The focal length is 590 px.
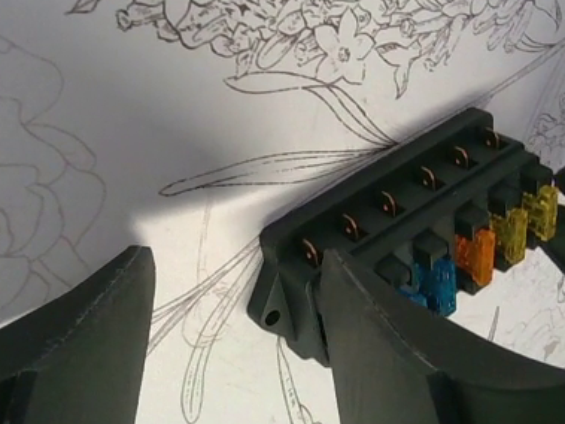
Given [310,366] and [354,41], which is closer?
[354,41]

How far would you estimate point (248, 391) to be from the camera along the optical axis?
199mm

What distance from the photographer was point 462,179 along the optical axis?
187 millimetres

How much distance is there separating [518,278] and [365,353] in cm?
20.7

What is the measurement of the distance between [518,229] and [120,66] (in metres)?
0.131

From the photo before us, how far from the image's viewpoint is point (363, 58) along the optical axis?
0.556ft

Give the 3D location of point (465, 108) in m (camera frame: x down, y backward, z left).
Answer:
(-0.036, -0.207, -0.064)

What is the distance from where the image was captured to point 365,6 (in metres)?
0.163

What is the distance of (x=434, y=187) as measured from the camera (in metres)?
0.184

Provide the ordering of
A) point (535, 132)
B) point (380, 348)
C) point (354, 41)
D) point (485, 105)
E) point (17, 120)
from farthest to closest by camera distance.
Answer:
point (535, 132) → point (485, 105) → point (354, 41) → point (17, 120) → point (380, 348)

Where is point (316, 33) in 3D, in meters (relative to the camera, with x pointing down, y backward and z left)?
(-0.048, -0.156, -0.009)

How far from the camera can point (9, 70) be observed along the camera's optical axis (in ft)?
0.377

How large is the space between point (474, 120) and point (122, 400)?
5.75 inches

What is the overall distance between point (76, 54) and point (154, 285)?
0.061 m

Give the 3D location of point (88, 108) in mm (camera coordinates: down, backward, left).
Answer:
(-23, -128, 44)

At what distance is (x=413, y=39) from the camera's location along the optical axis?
17.9 cm

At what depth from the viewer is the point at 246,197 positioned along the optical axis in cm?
16.5

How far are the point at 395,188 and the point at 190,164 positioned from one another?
0.226 feet

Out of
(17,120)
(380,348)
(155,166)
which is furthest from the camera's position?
(155,166)

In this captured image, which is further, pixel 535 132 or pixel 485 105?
pixel 535 132

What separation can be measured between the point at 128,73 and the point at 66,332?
6.5 centimetres

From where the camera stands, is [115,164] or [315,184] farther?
[315,184]

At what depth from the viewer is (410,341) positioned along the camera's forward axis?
8.7cm
